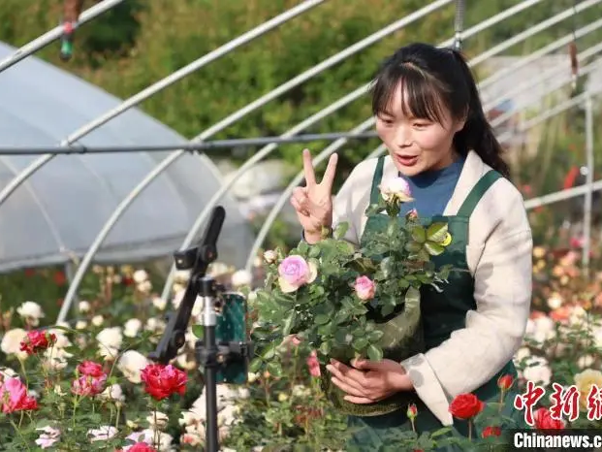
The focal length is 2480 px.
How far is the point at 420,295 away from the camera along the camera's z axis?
4.08 m

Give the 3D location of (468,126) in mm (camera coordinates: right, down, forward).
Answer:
(300, -178, 4426)

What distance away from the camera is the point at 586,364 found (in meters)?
7.61

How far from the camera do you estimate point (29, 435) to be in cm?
492

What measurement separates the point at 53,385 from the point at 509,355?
65.0 inches

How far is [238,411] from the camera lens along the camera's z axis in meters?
6.33

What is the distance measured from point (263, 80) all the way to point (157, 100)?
1209 mm

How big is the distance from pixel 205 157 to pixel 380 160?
8.00 meters

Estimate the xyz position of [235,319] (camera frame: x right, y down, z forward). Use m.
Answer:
(-0.09, 0.13, 3.38)

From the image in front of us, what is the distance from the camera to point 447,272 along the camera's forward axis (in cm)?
395

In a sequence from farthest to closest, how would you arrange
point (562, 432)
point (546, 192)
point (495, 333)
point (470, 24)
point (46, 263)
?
point (470, 24) → point (546, 192) → point (46, 263) → point (562, 432) → point (495, 333)

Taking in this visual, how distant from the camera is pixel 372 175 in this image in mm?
4422

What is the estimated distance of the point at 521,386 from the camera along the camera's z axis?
7090 millimetres

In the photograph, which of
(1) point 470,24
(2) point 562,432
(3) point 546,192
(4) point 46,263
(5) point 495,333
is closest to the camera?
(5) point 495,333

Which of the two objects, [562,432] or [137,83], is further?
[137,83]

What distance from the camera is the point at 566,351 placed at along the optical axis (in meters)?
7.84

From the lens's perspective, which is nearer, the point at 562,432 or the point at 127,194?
the point at 562,432

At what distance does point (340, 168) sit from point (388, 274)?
14852 millimetres

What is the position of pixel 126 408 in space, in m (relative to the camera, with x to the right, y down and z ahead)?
(-0.46, 0.48, 6.53)

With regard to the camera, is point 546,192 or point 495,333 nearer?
point 495,333

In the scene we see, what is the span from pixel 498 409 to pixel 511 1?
17.6m

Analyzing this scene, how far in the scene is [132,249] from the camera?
1093 cm

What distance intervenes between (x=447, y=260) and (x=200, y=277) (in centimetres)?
95
